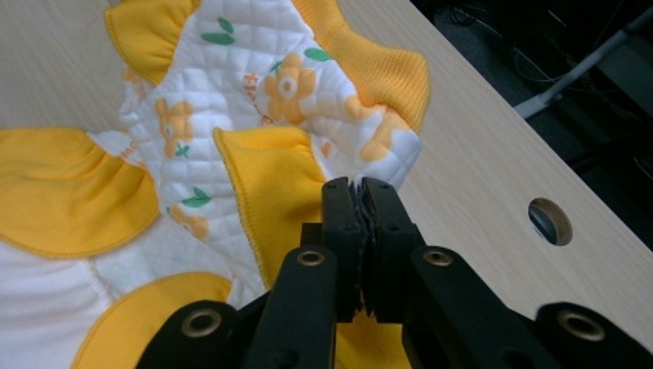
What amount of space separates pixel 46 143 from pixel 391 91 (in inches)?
9.39

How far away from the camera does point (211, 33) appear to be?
5.53 inches

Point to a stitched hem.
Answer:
(241,197)

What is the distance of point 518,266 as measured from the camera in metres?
0.289

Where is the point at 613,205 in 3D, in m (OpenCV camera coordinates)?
(1.113, 0.082, 1.284)

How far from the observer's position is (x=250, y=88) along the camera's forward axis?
0.465 ft

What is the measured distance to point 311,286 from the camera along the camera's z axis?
0.201 feet

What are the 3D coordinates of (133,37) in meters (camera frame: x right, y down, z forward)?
(-0.087, -0.066, 0.149)

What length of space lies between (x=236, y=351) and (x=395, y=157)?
6.9 centimetres

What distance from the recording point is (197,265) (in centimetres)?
20.8

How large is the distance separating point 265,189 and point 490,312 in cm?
6.5

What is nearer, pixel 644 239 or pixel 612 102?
pixel 644 239

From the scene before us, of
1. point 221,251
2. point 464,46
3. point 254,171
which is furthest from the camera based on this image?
point 464,46

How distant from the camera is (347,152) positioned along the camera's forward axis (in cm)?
10.7

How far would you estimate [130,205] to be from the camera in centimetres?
21.9

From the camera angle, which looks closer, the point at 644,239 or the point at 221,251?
the point at 221,251

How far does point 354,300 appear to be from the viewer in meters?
0.078

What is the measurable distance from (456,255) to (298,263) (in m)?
0.033
